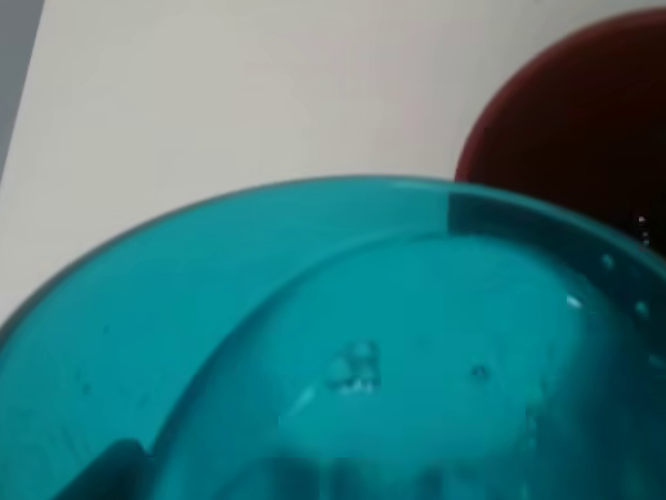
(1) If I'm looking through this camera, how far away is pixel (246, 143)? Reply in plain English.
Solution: Maybe 33.4 cm.
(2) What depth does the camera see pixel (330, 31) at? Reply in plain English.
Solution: It's roughly 33.7 cm from the lens.
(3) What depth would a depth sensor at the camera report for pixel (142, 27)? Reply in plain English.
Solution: Approximately 37.5 cm.
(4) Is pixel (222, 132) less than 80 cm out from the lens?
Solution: yes
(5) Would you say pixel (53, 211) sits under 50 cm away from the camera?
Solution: yes
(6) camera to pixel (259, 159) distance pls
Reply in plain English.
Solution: Roughly 33.0 cm.
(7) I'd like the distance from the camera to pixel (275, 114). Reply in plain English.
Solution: That's 33.4 cm.
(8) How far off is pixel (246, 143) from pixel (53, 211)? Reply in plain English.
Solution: The distance is about 10.2 cm.
